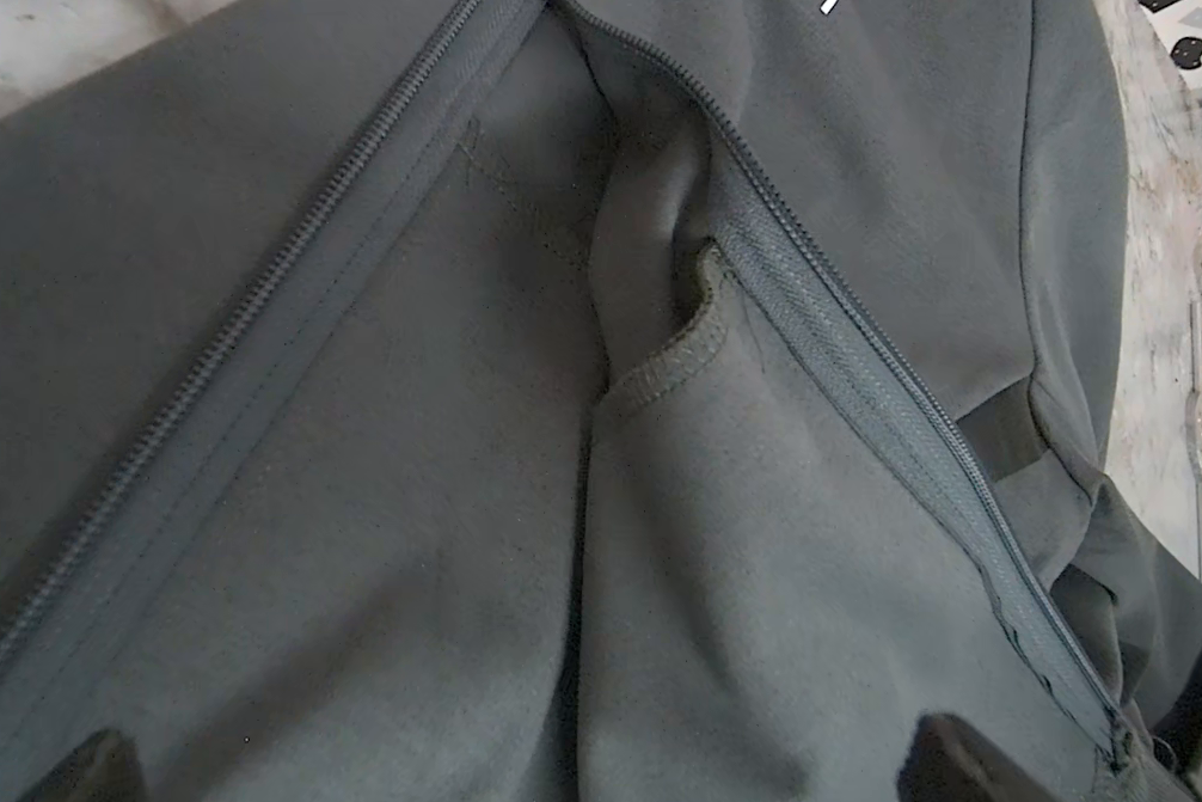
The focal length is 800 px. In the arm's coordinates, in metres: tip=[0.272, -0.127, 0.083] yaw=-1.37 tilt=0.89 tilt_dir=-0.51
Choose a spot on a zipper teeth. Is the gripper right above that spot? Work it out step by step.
Zipper teeth: at (286, 257)
Spot straight below the gripper: (265, 667)
Gap right in the image ~ -0.001 m
Gap up in the image ~ 0.072 m
Image right, in the arm's axes = (cos(yaw), sin(yaw)) = (cos(-1.37), sin(-1.37)) = (0.199, -0.980)
Image up, in the arm's axes = (-sin(yaw), cos(yaw)) = (0.980, 0.199)
Move = gap right * image right + gap up * image up = -0.001 * (0.199, -0.980) + 0.072 * (0.980, 0.199) = (0.070, 0.015) m
Goal = tip + move = (0.272, -0.127) + (0.070, 0.015) = (0.342, -0.112) m
Length of the move = sqrt(0.070**2 + 0.015**2) = 0.072 m
Lined up (within 0.02 m)? 0.072 >= 0.02, so no
